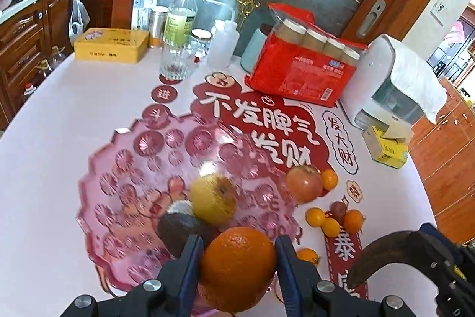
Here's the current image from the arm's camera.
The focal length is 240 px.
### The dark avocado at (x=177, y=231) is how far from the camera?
Roughly 262 mm from the viewpoint.

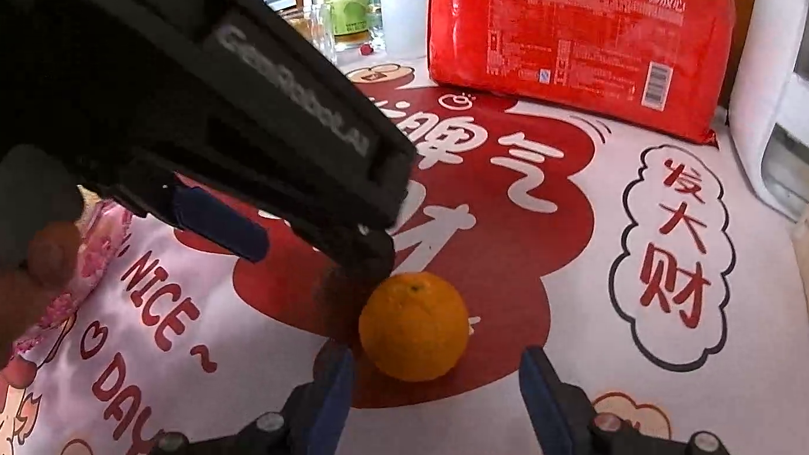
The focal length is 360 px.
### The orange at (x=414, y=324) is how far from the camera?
Roughly 115 mm from the viewpoint.

